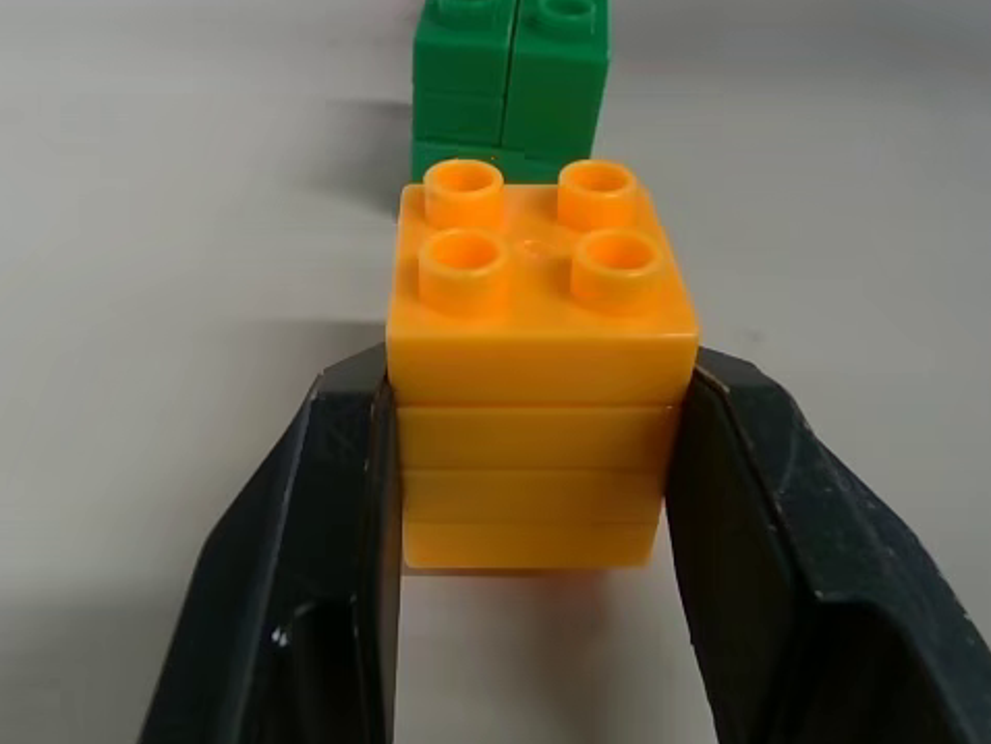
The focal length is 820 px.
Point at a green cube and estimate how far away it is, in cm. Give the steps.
Location: (465, 30)
Opposite edges: (424, 10), (512, 21)
Size in the image = √((512 − 424)² + (21 − 10)²) = 89 px
Physical size ≈ 1.4 cm
Depth = focal length × physical size / size in the image = 820 × 1.4 / 89 = 12.9 cm
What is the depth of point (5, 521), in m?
0.104
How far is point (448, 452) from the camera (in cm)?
9.2
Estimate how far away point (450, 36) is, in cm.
12.7
